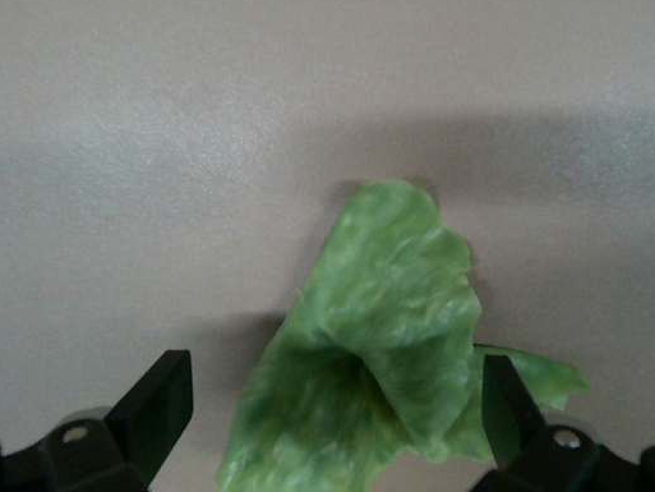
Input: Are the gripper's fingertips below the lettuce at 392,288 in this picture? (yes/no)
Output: Yes
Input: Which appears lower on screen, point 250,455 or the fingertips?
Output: Point 250,455
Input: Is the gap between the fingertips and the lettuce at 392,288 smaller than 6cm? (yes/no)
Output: Yes
